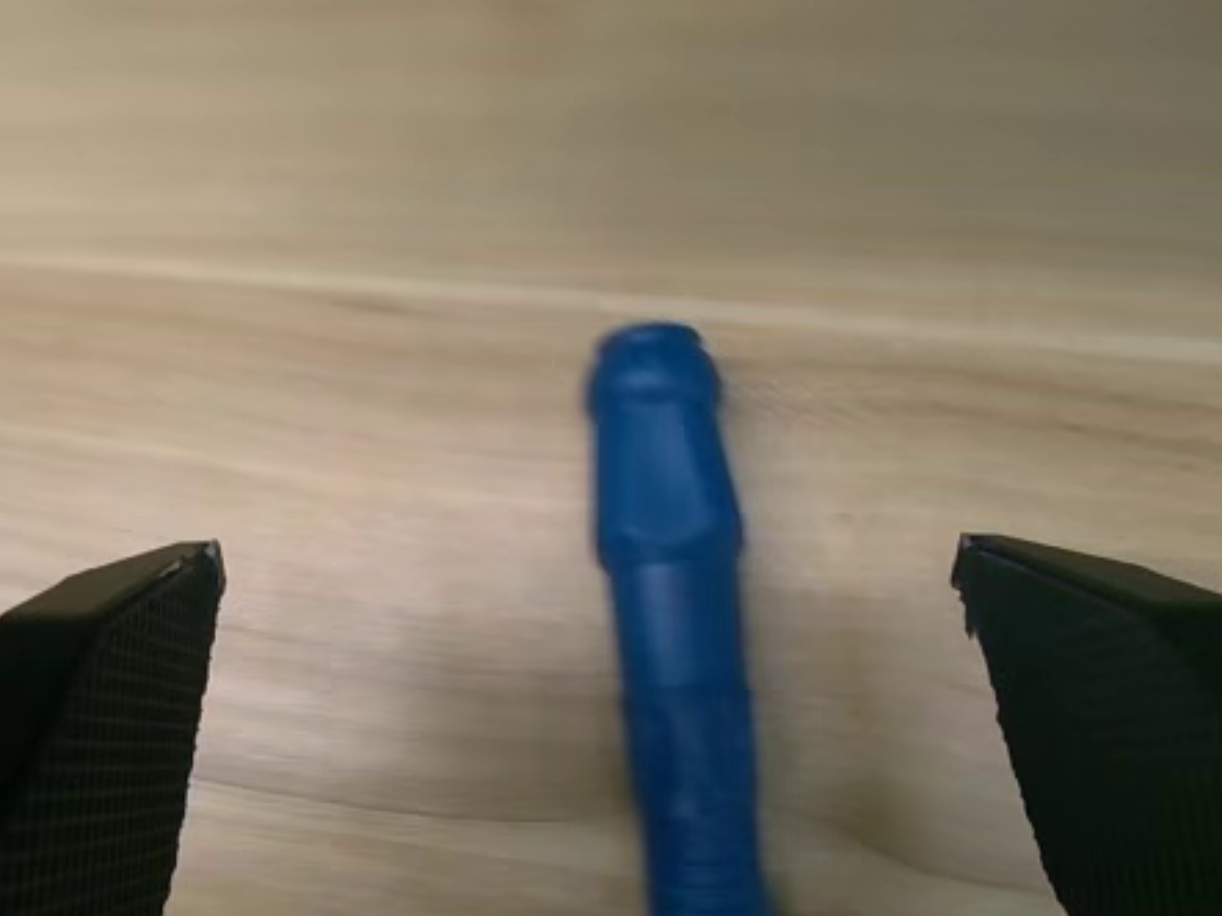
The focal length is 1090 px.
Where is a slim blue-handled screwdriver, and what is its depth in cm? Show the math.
Location: (663, 489)
Edge pixels: (627, 734), (751, 721)
Size in the image = √((751 − 627)² + (734 − 721)²) = 125 px
Physical size ≈ 1.7 cm
Distance = focal length × physical size / size in the image = 1090 × 1.7 / 125 = 14.8 cm
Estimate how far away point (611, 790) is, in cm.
15.7
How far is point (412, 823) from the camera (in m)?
0.159
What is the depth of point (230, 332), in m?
0.179
